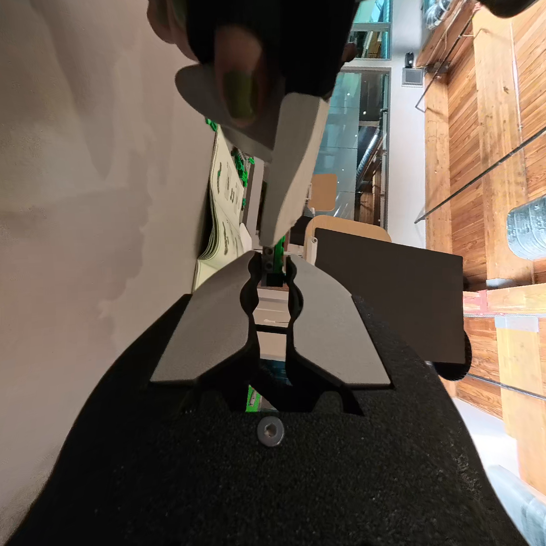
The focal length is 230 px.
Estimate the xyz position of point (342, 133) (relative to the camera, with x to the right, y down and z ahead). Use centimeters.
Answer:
(139.4, -279.0, 457.3)

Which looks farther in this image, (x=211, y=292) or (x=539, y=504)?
(x=539, y=504)

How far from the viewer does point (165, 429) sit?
49 millimetres

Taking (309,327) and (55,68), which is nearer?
(309,327)

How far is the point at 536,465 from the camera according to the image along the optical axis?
2.199 m

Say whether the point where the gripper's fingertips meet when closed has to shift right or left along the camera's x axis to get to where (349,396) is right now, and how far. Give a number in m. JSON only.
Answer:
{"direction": "right", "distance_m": 0.020}

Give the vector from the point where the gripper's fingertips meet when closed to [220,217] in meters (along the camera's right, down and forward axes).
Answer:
(-0.073, -0.068, 0.174)

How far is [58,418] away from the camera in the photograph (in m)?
0.127

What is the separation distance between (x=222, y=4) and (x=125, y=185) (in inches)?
4.92

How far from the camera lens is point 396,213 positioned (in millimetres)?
4120

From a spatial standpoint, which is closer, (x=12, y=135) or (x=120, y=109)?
(x=12, y=135)

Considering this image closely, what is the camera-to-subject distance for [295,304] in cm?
9.4

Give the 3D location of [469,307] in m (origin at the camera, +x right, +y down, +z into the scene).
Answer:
(2.164, 0.383, 2.517)

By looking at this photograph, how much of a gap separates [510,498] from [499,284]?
6.371 feet

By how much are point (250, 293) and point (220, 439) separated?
5.8 cm

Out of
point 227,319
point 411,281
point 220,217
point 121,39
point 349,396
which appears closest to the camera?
point 349,396

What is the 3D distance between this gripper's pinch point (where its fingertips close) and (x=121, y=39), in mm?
167

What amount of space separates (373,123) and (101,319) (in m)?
5.800

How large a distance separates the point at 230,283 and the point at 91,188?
0.108 m

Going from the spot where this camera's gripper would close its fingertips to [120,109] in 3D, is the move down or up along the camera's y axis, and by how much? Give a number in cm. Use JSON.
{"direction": "up", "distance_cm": 9.7}

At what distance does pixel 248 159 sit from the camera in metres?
0.499

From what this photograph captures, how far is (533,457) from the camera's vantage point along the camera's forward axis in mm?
2214

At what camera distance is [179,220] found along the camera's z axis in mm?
239

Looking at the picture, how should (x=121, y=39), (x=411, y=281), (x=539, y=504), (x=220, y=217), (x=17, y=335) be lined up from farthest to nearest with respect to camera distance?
(x=539, y=504)
(x=411, y=281)
(x=220, y=217)
(x=121, y=39)
(x=17, y=335)

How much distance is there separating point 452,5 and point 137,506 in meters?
5.876

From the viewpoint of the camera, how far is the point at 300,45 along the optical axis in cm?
6.8

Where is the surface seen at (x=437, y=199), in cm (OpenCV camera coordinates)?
(288.1, -129.5, 401.9)
